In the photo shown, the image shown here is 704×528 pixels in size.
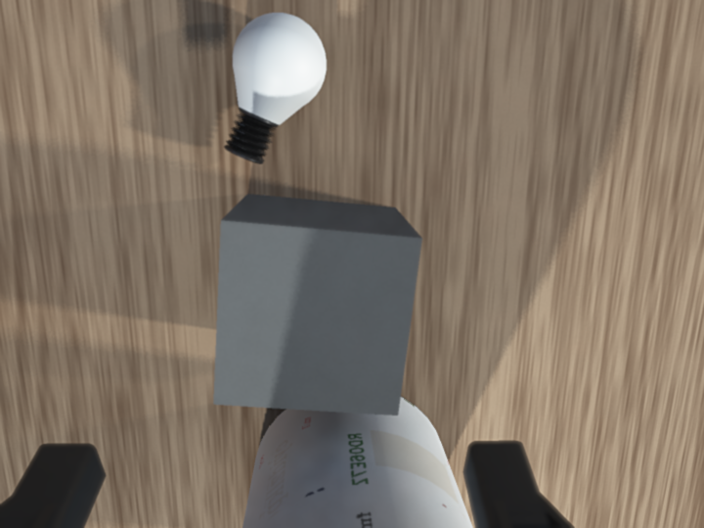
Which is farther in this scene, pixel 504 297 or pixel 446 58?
pixel 504 297

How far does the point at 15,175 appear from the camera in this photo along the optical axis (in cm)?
16.0

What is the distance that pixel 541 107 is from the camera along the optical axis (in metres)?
0.164

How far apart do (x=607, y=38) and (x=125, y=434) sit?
20.0 centimetres

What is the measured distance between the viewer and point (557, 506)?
202 millimetres

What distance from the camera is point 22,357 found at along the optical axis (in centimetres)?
17.5

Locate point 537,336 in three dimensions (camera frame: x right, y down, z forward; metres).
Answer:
(0.063, 0.025, 0.183)

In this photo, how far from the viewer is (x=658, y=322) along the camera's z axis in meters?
0.184

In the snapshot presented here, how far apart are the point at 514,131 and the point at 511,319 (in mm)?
62

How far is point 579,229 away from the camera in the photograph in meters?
0.174

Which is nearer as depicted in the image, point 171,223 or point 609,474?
point 171,223

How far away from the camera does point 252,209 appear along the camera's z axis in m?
0.138

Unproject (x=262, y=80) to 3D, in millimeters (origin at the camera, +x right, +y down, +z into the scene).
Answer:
(-23, -46, 135)

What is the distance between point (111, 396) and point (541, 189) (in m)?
0.157

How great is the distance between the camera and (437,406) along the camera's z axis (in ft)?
0.616

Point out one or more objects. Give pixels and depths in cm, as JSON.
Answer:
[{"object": "bulb", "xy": [273, 78], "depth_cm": 13.5}, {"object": "cube", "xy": [314, 305], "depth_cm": 12.7}]

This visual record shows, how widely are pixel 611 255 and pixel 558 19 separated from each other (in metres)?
0.076

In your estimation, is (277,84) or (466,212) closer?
(277,84)
